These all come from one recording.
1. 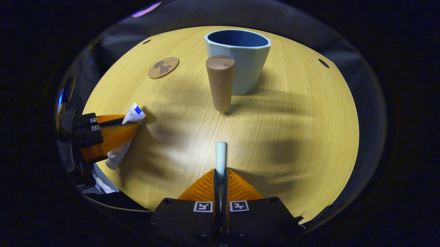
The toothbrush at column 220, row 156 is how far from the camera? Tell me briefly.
124 mm or so.
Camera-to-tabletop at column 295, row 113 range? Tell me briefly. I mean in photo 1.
About 138 mm.
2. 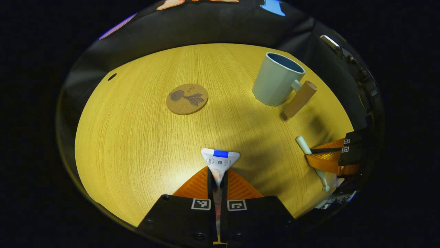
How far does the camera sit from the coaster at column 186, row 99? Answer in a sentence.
The camera is 192 mm from the coaster at column 186, row 99.
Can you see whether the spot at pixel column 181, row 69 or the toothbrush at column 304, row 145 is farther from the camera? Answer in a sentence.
That's the spot at pixel column 181, row 69.
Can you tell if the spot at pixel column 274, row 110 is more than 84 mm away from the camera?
yes
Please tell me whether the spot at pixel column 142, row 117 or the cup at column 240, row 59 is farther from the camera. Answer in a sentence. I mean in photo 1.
The spot at pixel column 142, row 117 is the farther one.
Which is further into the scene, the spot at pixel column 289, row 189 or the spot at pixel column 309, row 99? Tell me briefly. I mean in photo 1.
Farther: the spot at pixel column 309, row 99
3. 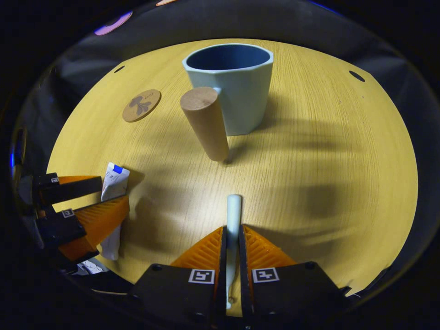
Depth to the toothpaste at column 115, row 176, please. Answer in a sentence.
That's 131 mm.
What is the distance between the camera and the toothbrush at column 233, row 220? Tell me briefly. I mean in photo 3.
Roughly 121 mm from the viewpoint.
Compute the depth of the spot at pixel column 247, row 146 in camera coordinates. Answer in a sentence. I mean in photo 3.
The depth is 145 mm.
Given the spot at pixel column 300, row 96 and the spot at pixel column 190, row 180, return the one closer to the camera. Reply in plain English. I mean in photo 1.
The spot at pixel column 190, row 180, by the look of it.
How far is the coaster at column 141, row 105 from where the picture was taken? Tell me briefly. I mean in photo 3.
About 189 mm.
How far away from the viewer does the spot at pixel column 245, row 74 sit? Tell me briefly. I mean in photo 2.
Depth: 264 mm.
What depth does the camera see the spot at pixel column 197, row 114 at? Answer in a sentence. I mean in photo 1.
Its depth is about 143 mm.
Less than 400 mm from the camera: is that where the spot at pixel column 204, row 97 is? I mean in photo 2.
yes
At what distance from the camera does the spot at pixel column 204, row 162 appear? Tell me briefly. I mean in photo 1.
126 mm or so.
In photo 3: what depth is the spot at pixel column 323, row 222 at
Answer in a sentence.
The depth is 108 mm.
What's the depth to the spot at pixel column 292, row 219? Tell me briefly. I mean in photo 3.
Somewhere near 116 mm.
